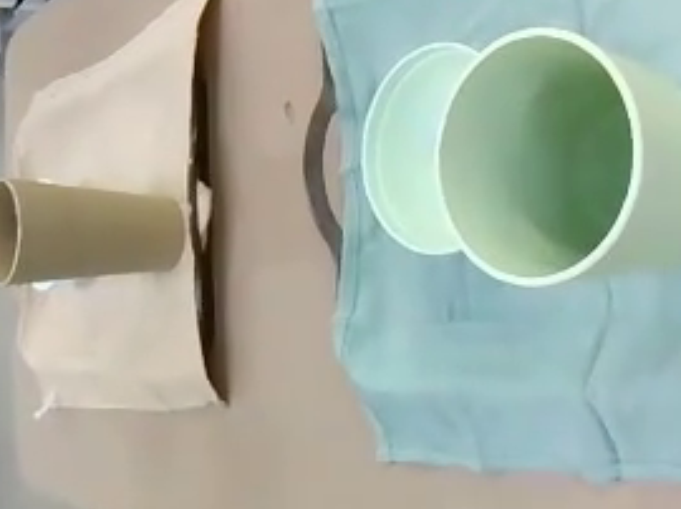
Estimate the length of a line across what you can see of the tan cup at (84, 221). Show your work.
Actual size ≈ 7.2 cm
Edge pixels: (84, 187), (84, 275)
Size in pixels = 275 - 187 = 88 px
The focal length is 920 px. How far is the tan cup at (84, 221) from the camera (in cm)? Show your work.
Distance = focal length · actual size / size in pixels = 920 · 7.2 / 88 = 75.3 cm
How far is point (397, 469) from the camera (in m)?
0.589
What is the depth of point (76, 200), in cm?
71.4
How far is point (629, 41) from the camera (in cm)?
42.1
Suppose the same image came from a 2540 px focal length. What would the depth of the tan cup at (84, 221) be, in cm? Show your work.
Distance = focal length · actual size / size in pixels = 2540 · 7.2 / 88 = 207.8 cm
